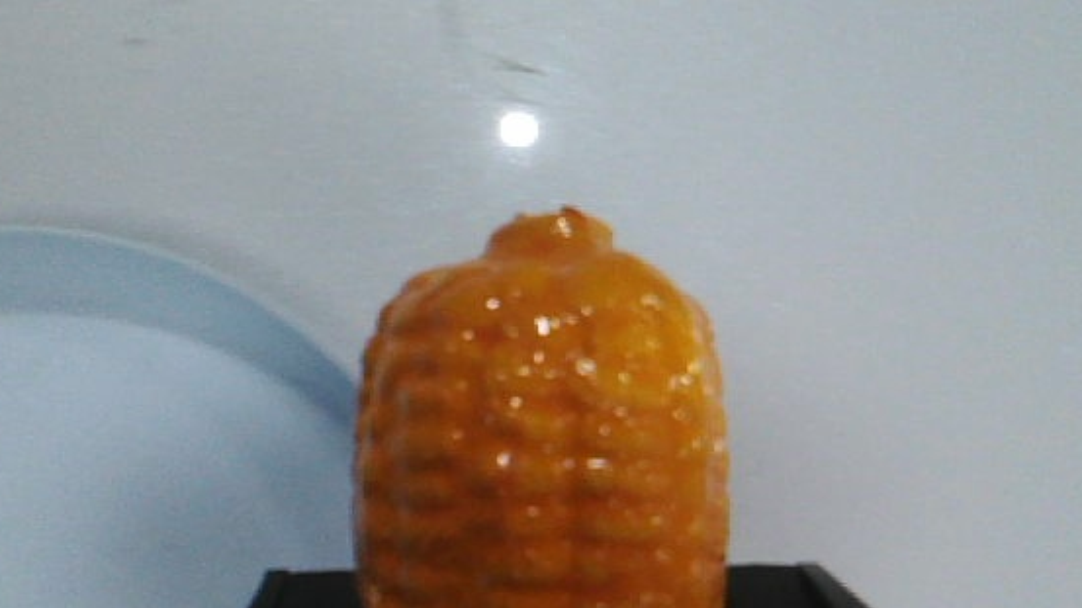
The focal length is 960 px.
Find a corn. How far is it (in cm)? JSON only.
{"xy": [544, 517], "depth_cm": 8.9}
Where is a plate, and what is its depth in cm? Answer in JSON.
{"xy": [132, 438], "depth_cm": 20.4}
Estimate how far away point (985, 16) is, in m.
0.246
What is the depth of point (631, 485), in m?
0.091
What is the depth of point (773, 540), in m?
0.209
